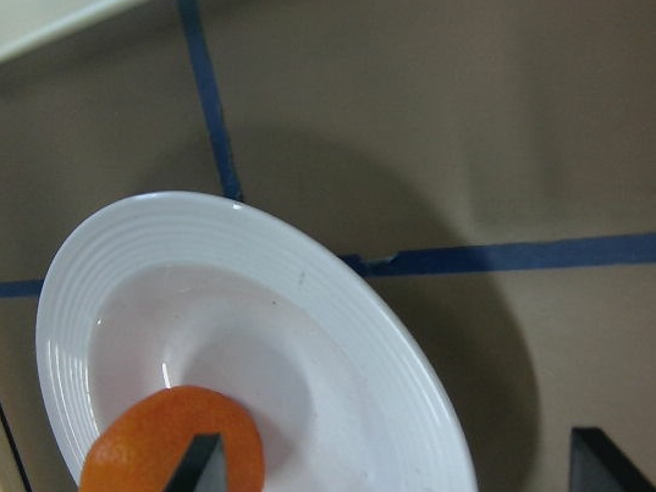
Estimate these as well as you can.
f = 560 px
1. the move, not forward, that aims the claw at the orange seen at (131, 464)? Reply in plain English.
Go 3.9in to the left and 1.4in down.
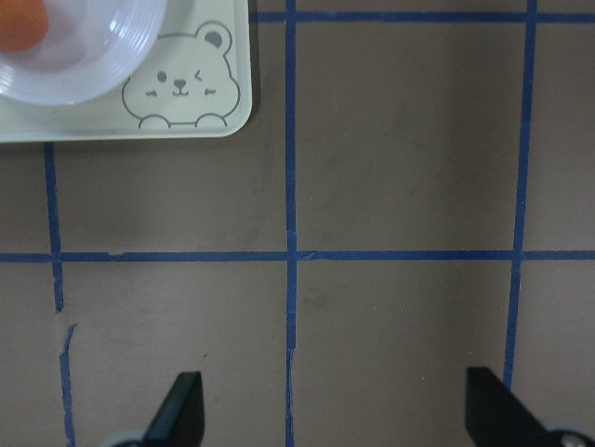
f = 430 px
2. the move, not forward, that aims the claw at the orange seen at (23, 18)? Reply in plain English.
Go 10.3in to the left and 8.7in up.
